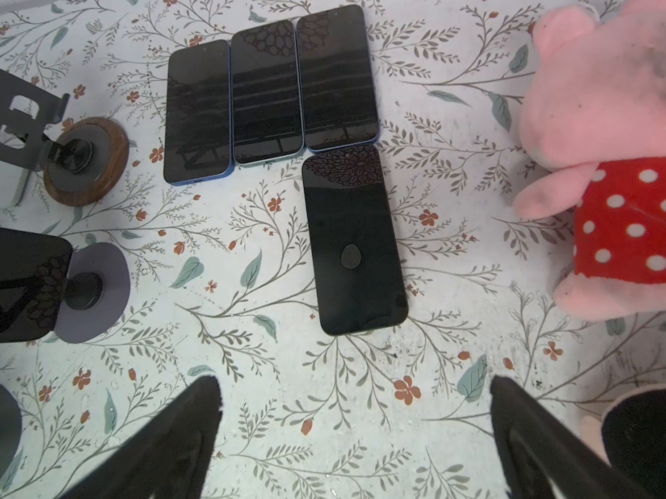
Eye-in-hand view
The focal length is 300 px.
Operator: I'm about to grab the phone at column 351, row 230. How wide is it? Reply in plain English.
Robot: About 71 millimeters across.
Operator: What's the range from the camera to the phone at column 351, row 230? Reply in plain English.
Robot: Approximately 254 millimeters.
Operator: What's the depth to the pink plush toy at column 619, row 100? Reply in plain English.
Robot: Approximately 175 millimeters.
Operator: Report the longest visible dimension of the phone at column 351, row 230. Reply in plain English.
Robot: Around 147 millimeters long.
